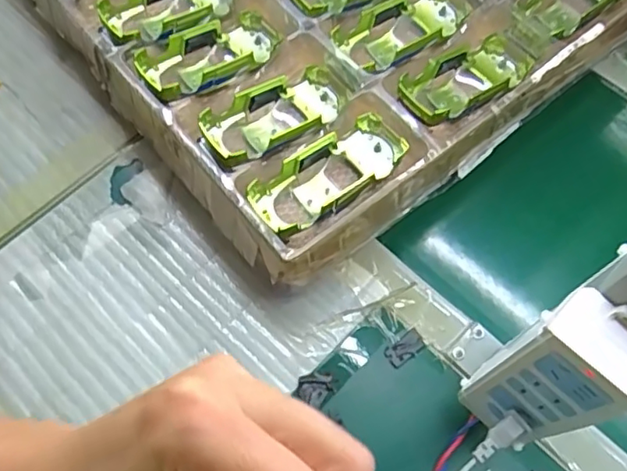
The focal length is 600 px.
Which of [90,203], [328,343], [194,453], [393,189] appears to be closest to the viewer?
[194,453]

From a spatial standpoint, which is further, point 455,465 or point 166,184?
point 166,184

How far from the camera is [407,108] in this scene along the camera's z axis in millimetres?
497

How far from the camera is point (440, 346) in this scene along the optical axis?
0.50m

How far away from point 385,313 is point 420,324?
1.24 inches

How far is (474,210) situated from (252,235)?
1.034 ft

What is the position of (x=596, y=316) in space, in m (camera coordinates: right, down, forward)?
(0.129, 0.037, 0.273)

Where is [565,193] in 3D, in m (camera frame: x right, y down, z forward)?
(0.285, -0.048, 0.674)

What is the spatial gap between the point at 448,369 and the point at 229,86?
0.31 m

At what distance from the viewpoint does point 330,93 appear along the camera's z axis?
1.724 ft

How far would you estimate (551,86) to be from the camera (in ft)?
1.69

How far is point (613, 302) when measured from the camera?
0.27m

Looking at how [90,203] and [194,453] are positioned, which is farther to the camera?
[90,203]

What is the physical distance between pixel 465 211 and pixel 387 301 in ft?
0.65

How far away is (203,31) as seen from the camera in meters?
0.54

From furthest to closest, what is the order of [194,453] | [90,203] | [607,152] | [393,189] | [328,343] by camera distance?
[607,152] → [90,203] → [328,343] → [393,189] → [194,453]

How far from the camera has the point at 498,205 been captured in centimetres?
67.2

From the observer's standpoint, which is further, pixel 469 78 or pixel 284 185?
pixel 469 78

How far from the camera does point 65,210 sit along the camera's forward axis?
1.826ft

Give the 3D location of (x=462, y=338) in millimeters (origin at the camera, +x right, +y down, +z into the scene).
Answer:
(127, 88, 505)

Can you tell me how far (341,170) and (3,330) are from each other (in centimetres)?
32.0

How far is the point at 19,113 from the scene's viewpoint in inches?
23.41

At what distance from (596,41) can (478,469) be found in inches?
14.78
